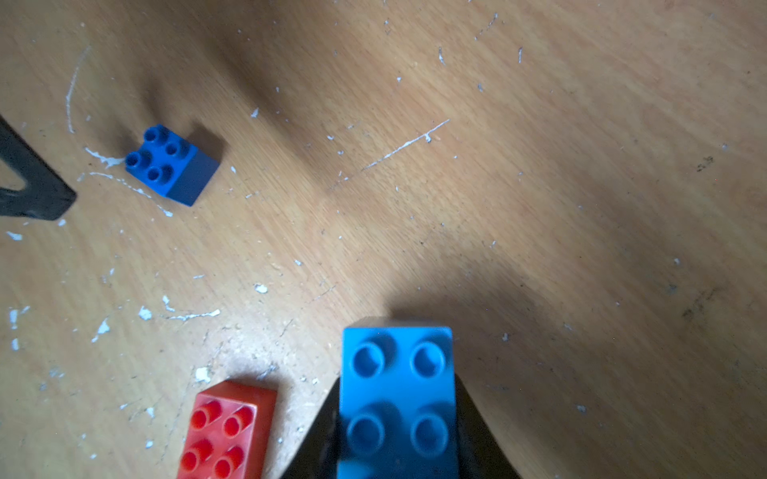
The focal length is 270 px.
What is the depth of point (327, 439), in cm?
6.8
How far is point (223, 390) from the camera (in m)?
0.134
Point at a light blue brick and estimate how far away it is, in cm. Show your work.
Pixel: (398, 373)
Edges: (339, 400), (455, 400)
Apparent size = 455 - 339 = 116 px
Real size ≈ 3.1 cm
Depth = focal length * real size / apparent size = 270 * 3.1 / 116 = 7.2 cm
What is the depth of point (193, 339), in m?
0.152
